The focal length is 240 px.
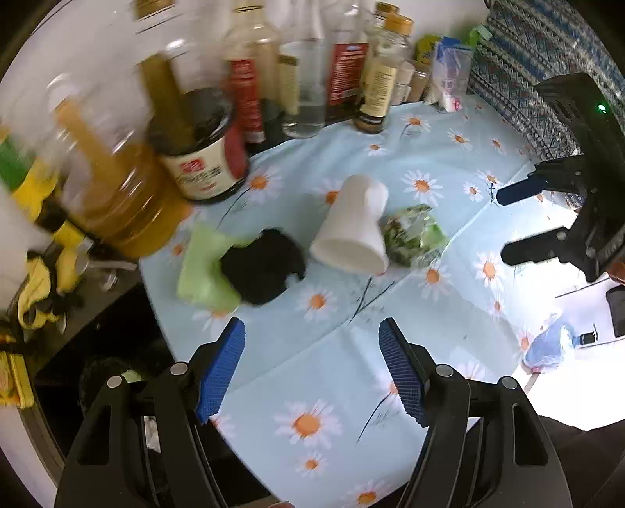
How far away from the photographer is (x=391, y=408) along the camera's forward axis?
0.700 ft

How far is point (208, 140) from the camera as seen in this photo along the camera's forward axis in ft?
0.627

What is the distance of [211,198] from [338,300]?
189mm

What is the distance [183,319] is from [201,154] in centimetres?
17.2

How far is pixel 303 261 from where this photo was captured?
224mm

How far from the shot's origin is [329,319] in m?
0.242

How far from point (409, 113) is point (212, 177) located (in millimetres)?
365

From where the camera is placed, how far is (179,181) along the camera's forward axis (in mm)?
229

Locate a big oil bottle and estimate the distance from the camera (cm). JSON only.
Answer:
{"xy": [117, 176], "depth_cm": 15.0}

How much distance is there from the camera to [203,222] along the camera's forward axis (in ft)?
0.881

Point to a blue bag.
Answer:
[547,347]

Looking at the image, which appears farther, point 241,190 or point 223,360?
point 241,190

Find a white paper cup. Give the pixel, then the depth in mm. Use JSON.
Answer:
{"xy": [354, 227], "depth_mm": 207}

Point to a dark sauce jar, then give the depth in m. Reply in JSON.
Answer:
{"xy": [203, 149], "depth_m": 0.195}

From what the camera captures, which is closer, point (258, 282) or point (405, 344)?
point (405, 344)

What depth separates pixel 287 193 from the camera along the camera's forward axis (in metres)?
0.287

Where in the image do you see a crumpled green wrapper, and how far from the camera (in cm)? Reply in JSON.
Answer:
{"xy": [414, 237], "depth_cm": 25.5}

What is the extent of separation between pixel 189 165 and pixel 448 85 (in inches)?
19.01

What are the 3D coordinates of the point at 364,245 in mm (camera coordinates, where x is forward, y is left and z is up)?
(204, -44, 12)

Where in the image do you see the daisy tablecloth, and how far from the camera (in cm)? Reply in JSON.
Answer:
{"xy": [332, 386], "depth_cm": 22.0}

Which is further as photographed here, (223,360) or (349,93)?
(349,93)

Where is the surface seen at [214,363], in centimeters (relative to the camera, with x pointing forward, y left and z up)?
(7.8, 3.7, -3.8)

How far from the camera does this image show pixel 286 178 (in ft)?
0.965
